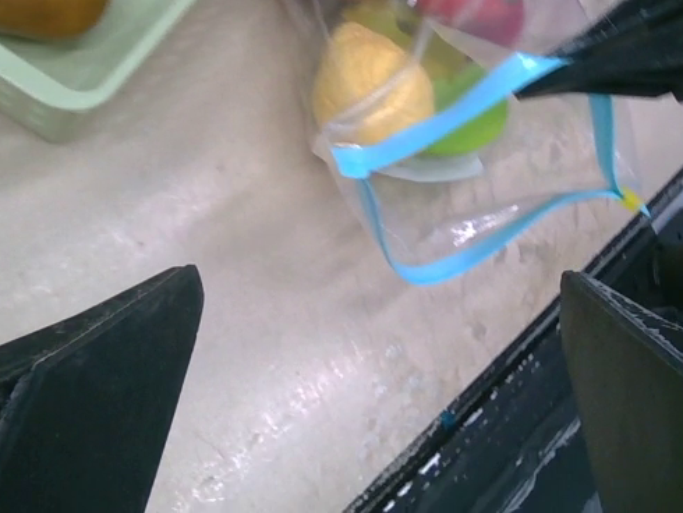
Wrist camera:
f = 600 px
Between the yellow fruit at pixel (353, 74) and the blue strip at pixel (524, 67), which sits closer to the robot's fingertips? Answer in JSON.
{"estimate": "blue strip"}
If the gripper's fingertips can go 9 centimetres, is the bag at pixel (435, 4) too far away to reach in a straight line? Answer in JSON.
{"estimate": true}
